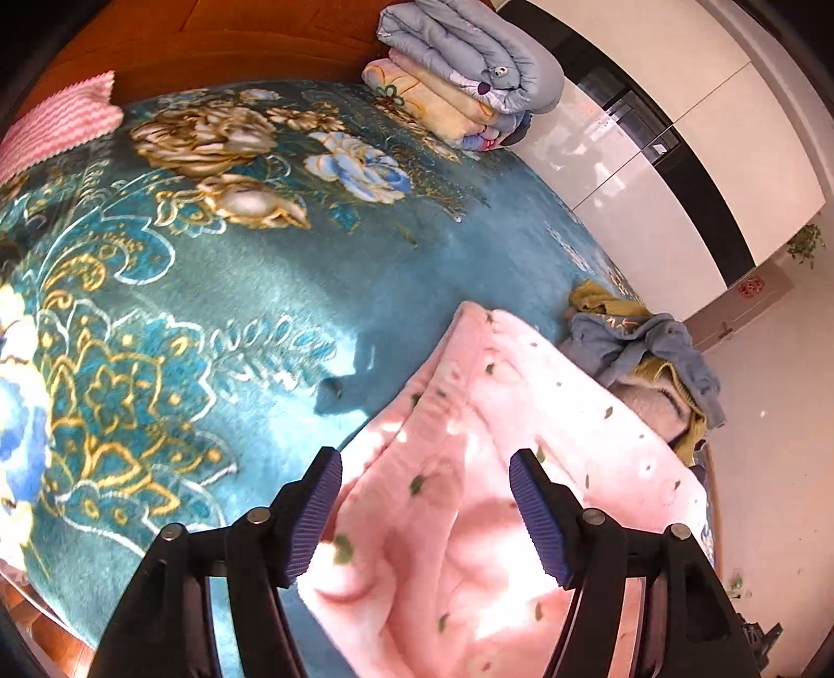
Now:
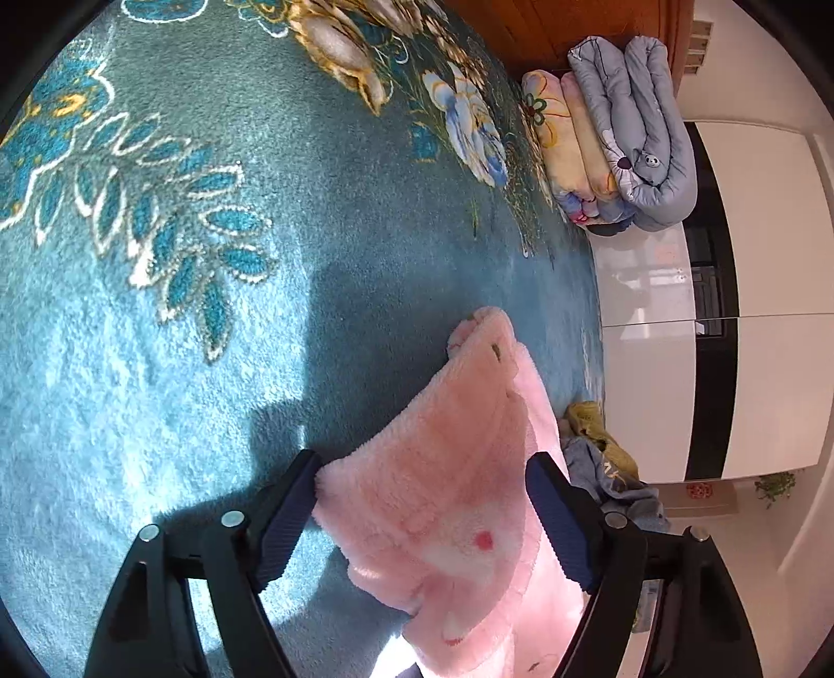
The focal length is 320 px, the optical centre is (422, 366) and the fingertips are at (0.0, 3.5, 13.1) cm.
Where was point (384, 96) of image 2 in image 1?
[301, 210]
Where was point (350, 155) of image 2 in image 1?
[319, 267]
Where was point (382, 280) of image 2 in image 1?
[382, 314]
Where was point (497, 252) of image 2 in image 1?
[434, 239]
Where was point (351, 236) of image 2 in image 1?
[353, 306]
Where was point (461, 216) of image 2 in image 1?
[397, 240]
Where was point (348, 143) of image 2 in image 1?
[312, 261]
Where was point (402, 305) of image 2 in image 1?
[400, 318]
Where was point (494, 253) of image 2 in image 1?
[433, 241]
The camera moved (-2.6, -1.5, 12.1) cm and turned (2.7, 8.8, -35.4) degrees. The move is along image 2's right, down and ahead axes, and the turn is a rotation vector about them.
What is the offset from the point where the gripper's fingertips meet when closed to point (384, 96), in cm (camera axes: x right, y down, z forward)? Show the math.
Match in image 1: (301, 210)
Lens distortion: too large to triangulate
Estimated depth: about 16.8 cm
Right of the camera: about -2.8 cm
Down from the camera: about -19.4 cm
Offset = (right, down, depth) - fingertips = (-2.8, -19.4, 16.8) - (0.0, 3.5, 13.1) = (-2.8, -22.9, 3.7) cm
Would the fingertips close on that exact spot? no
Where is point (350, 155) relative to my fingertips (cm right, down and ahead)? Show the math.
Match in image 1: (319, 267)
Lens distortion: too large to triangulate
Estimated depth: about 14.0 cm
Right of the camera: about -3.8 cm
Down from the camera: about -11.2 cm
Offset = (right, down, depth) - fingertips = (-3.8, -11.2, 14.0) - (0.0, 3.5, 13.1) = (-3.8, -14.7, 0.9) cm
Would the fingertips close on that exact spot? no
